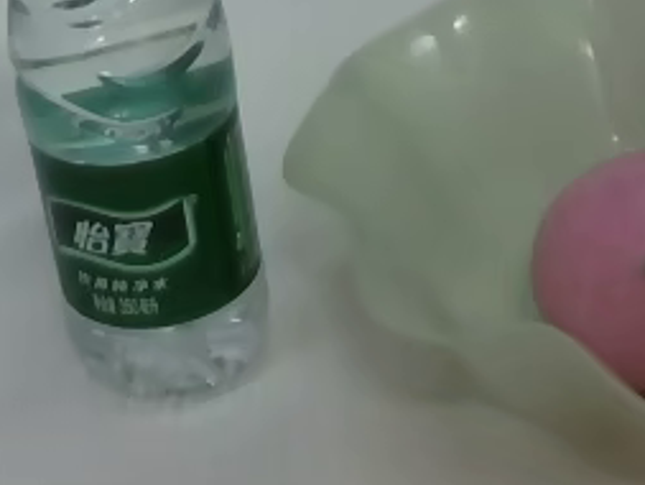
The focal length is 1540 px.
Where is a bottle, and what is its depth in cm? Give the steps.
Pixel: (121, 47)
Endpoints: (18, 98), (229, 64)
Apparent size = √((229 − 18)² + (98 − 64)²) = 214 px
Physical size ≈ 5.7 cm
Distance = focal length × physical size ÷ apparent size = 1540 × 5.7 ÷ 214 = 41.0 cm
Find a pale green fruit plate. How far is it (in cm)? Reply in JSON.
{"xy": [455, 123], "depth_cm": 49.1}
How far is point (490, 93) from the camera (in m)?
0.498
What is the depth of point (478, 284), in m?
0.454
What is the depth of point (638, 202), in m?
0.391
